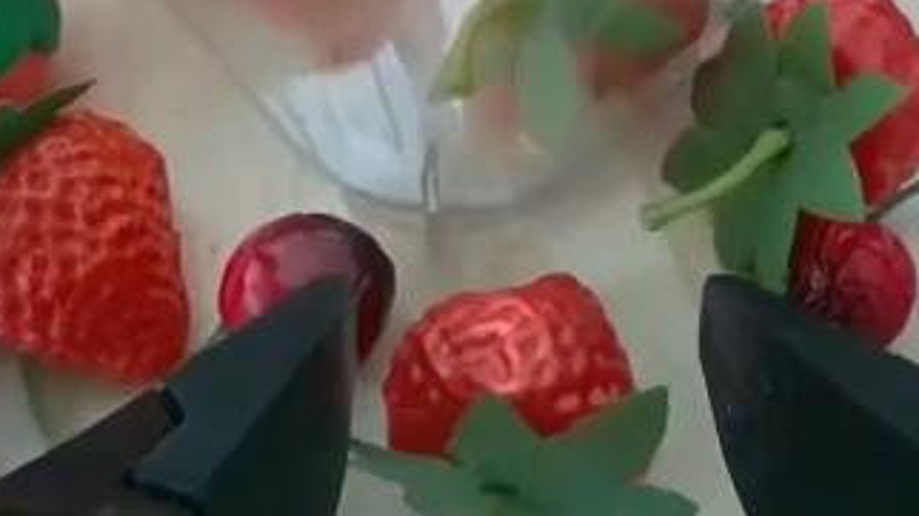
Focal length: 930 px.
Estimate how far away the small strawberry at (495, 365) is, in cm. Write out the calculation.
True span ≈ 2.8 cm
Endpoints: (384, 389), (618, 340)
Span in the image = √((618 - 384)² + (389 - 340)²) = 239 px
Distance from the camera = focal length · true span / span in the image = 930 · 2.8 / 239 = 10.9 cm
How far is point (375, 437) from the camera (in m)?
0.12
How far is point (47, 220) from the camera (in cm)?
10.9
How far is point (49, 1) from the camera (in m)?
0.14
